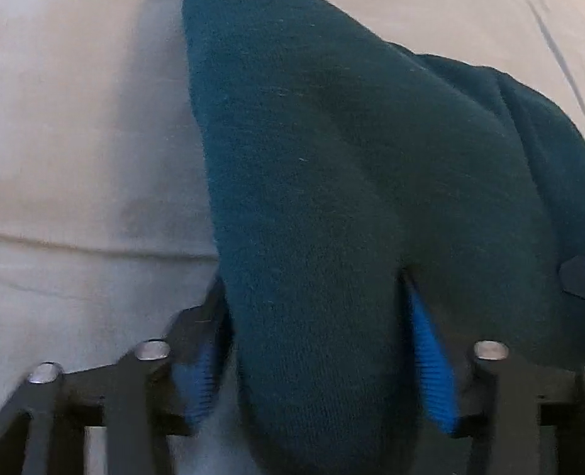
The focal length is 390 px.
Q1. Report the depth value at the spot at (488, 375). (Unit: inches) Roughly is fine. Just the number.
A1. 3

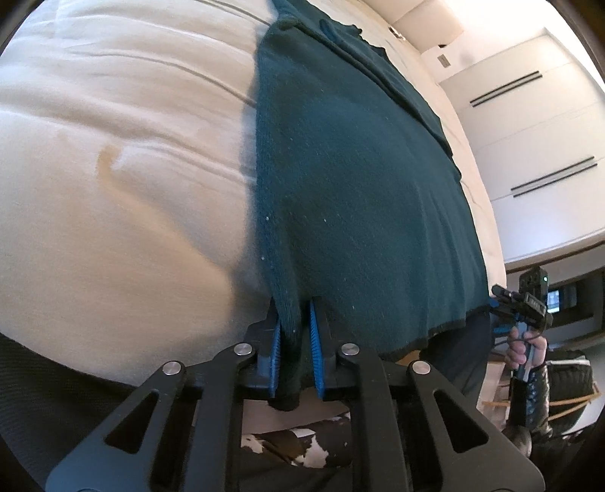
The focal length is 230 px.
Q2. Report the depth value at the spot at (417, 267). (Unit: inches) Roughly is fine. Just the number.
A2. 7

